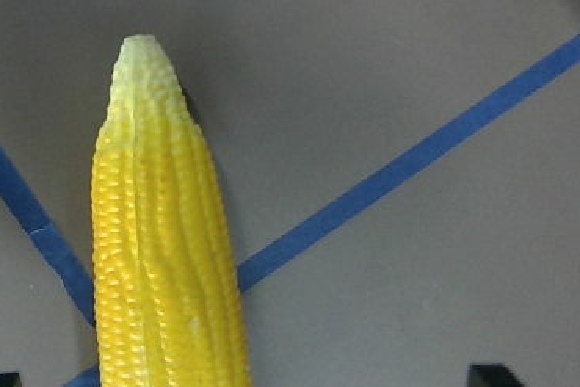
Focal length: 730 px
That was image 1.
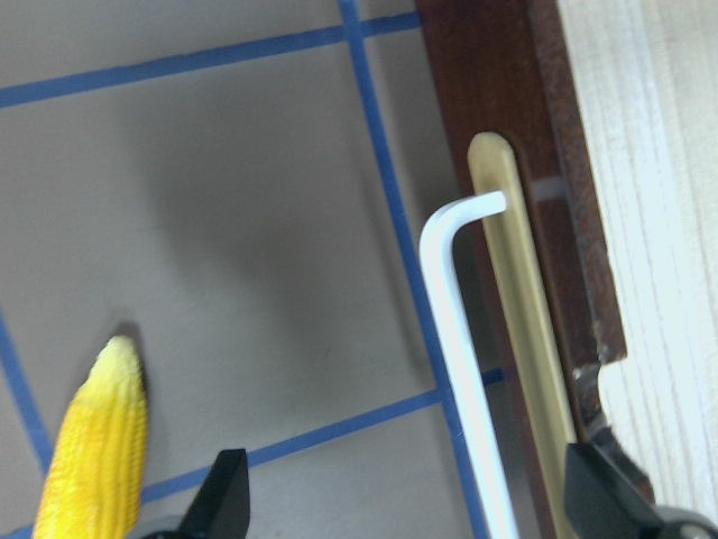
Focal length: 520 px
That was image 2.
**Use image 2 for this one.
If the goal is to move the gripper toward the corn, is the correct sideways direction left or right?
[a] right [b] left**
b

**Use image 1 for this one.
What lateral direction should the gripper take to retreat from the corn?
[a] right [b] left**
a

